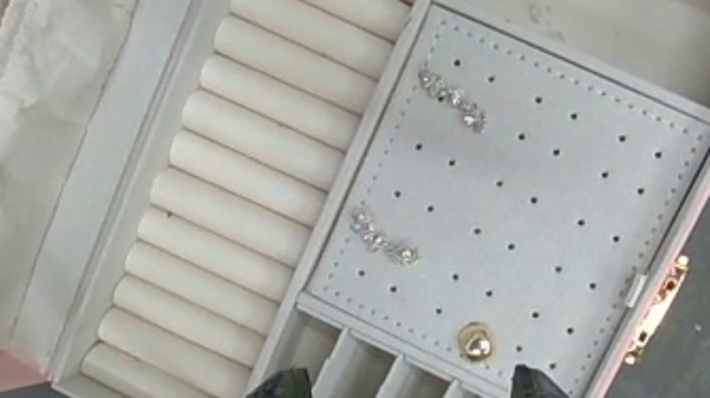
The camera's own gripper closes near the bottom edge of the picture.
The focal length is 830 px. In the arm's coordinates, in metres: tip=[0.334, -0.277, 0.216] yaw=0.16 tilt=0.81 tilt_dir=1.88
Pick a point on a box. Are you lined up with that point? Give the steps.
Box: pixel (444, 66)
Spot straight below the gripper: (470, 318)
Gap right in the picture ≈ -0.008 m
Gap up in the picture ≈ 0.079 m
Picture right, in the arm's axes = (cos(yaw), sin(yaw)) = (cos(0.16), sin(0.16)) = (0.987, 0.159)
Picture up, in the arm's axes = (-sin(yaw), cos(yaw)) = (-0.159, 0.987)
Move = gap right · picture right + gap up · picture up = -0.008 · (0.987, 0.159) + 0.079 · (-0.159, 0.987) = (-0.020, 0.077) m
Goal = tip + move = (0.334, -0.277) + (-0.020, 0.077) = (0.314, -0.200) m
Length of the move = √((-0.020)² + 0.077²) = 0.080 m
Lined up (within 0.02 m)? 0.080 ≥ 0.02, so no
